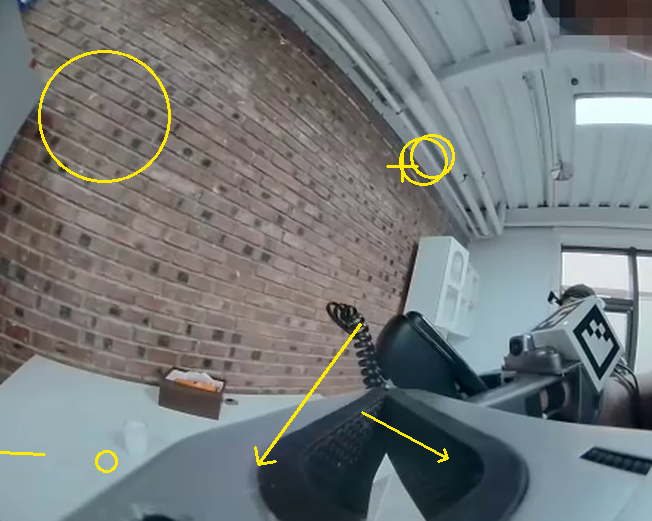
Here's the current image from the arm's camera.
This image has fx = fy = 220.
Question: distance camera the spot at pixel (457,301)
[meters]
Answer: About 1.50 m.

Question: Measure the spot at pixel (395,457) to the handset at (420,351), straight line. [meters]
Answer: About 0.09 m.

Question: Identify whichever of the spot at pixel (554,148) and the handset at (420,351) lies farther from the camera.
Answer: The spot at pixel (554,148).

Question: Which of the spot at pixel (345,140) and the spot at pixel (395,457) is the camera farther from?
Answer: The spot at pixel (345,140).

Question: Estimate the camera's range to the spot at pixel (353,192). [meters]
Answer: About 1.28 m.

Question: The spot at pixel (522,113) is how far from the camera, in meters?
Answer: About 1.13 m.

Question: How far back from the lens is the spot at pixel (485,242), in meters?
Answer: About 2.25 m.

